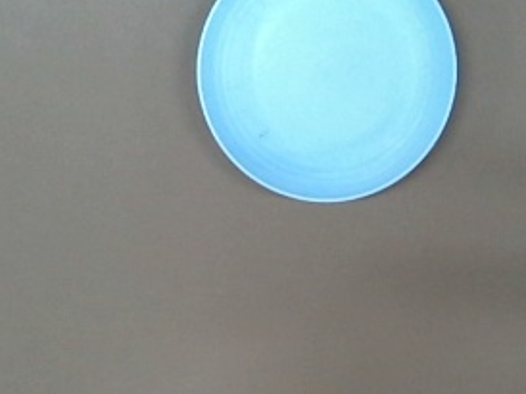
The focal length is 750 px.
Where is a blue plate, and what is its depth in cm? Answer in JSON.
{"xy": [327, 58], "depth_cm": 58.8}
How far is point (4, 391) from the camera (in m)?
0.673
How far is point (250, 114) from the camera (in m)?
0.598
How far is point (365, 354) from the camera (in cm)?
64.9
